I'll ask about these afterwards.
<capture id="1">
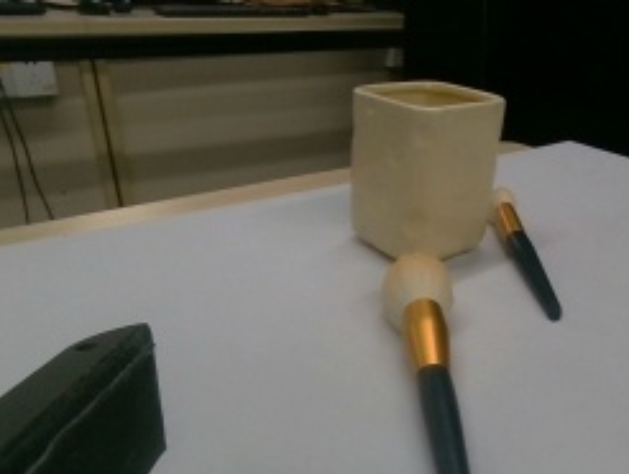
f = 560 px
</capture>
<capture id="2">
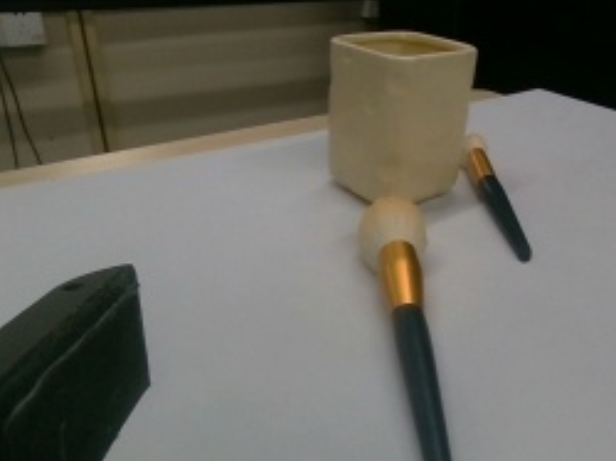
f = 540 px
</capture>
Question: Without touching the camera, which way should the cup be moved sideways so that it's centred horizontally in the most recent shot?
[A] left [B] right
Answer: A

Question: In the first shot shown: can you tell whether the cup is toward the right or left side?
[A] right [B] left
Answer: A

